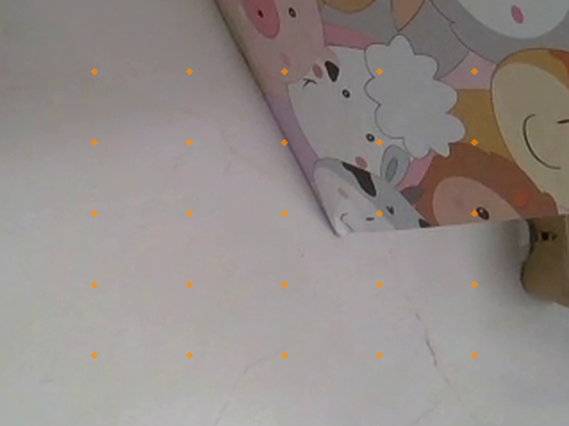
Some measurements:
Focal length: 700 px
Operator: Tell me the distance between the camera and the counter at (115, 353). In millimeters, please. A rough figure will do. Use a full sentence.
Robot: Measured from the camera, the counter at (115, 353) is 256 mm away.
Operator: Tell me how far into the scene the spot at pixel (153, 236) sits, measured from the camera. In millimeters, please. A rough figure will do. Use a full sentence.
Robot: From the look of it, the spot at pixel (153, 236) is 269 mm from the camera.
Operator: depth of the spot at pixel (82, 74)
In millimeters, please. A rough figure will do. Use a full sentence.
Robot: Along the camera's viewing axis, the spot at pixel (82, 74) is 259 mm out.
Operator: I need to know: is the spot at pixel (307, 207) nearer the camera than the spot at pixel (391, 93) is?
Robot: nope
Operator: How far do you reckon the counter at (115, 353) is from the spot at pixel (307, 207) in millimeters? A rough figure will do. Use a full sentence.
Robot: Going straight from the counter at (115, 353) to the spot at pixel (307, 207) covers 107 mm.
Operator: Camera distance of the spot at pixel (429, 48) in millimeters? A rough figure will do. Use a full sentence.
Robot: The distance from the camera to the spot at pixel (429, 48) is 214 mm.
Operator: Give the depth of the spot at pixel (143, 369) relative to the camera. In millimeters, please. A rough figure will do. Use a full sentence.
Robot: The spot at pixel (143, 369) sits 262 mm from the camera.
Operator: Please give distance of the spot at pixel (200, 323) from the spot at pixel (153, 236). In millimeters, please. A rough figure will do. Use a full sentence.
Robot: In the real scene, the spot at pixel (200, 323) and the spot at pixel (153, 236) are separated by 39 mm, point to point.
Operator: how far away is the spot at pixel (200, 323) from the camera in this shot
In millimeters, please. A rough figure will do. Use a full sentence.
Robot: The spot at pixel (200, 323) has a depth from the camera of 277 mm.
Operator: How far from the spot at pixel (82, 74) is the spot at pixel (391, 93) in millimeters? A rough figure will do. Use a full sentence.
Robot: The segment joining the spot at pixel (391, 93) and the spot at pixel (82, 74) has a length of 114 mm.
